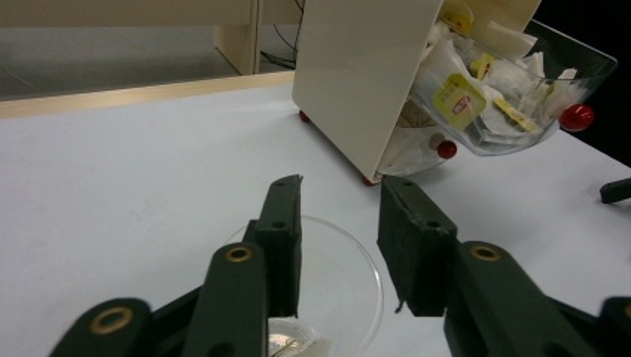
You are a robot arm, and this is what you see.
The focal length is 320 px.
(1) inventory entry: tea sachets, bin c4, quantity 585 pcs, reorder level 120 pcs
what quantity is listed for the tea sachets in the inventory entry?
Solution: 585 pcs
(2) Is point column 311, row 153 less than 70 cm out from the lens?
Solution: Yes.
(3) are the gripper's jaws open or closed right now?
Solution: they're open
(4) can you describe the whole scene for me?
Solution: a black two-fingered gripper is reaching over a white table, with a round clear dish or plate below its fingers. behind it is a pale dispenser-like stand with red round feet and clear bins, the upper one full of white and yellow packets. part of a wooden-edged surface and some dark cables show in the background.
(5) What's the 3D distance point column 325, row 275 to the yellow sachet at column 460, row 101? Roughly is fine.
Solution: Approx. 16 cm.
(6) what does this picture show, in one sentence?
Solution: a black gripper is over a clear round dish on a white table, near a stand with clear bins of packets.
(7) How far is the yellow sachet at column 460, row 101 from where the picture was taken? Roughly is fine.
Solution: Approx. 21 cm.
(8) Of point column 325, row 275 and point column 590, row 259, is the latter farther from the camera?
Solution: Yes.
